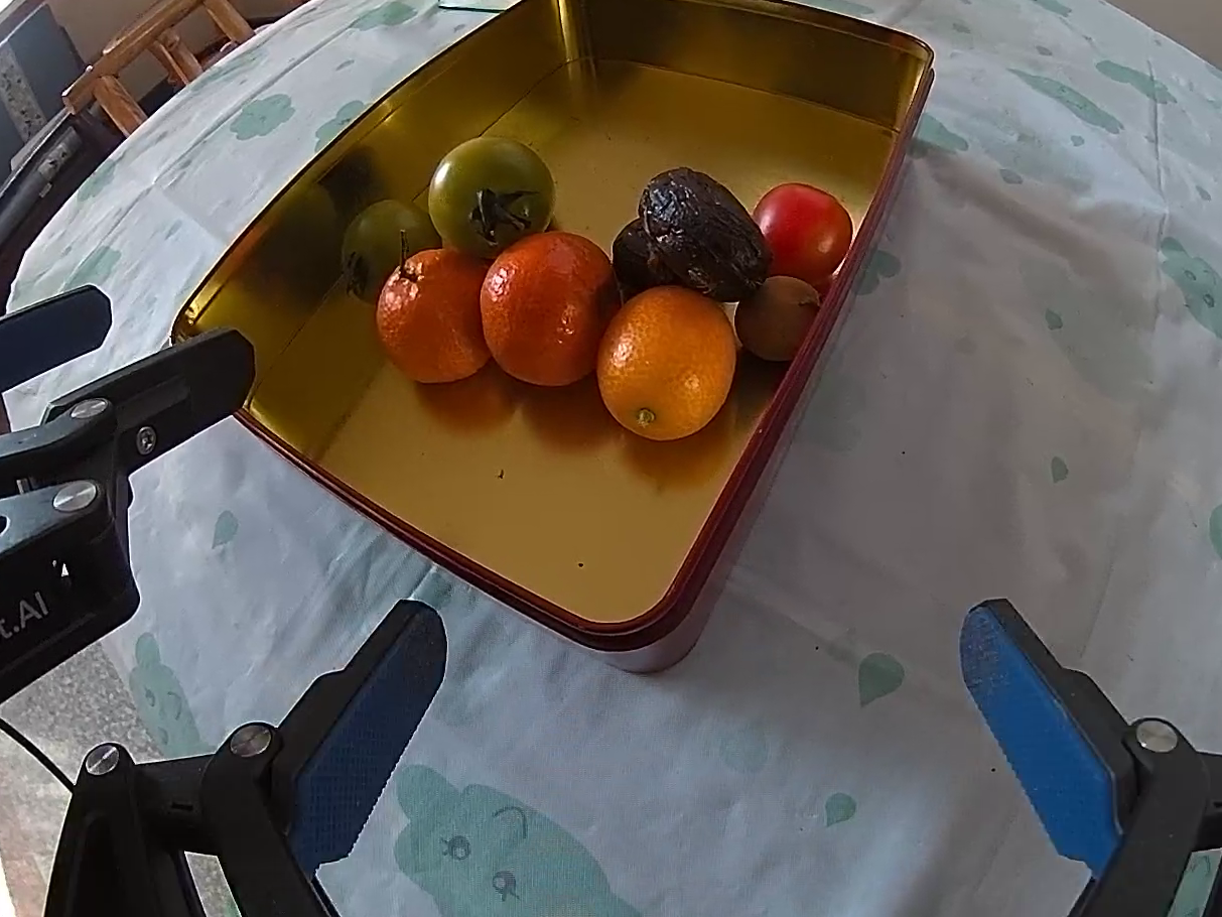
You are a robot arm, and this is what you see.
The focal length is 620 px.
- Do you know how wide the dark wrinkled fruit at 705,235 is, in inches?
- 1.0 inches
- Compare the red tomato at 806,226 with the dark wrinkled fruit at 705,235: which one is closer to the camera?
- the dark wrinkled fruit
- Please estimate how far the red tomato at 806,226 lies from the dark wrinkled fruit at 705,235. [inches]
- 1.8 inches
